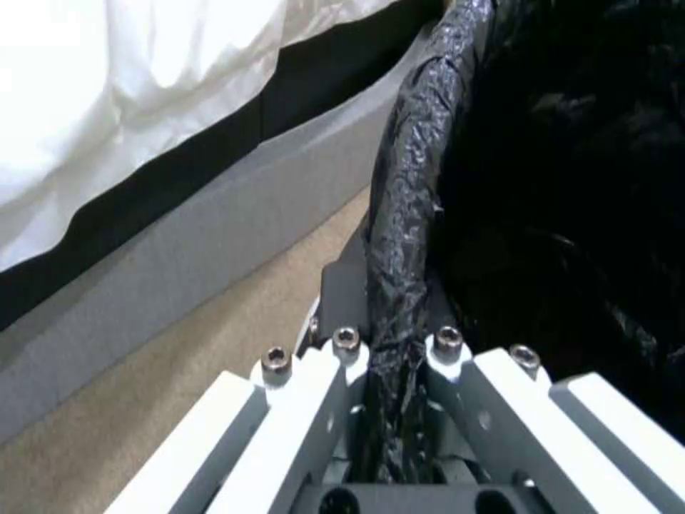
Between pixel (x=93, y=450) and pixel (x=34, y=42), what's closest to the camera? pixel (x=34, y=42)
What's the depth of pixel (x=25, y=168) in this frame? 0.248 m
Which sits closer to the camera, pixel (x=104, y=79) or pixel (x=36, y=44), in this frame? pixel (x=36, y=44)
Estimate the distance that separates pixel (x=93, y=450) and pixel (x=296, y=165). 0.438 m
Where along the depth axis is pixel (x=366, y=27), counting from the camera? 0.700 m
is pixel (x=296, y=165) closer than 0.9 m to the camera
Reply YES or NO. YES
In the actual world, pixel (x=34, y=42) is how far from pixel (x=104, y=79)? 0.048 m
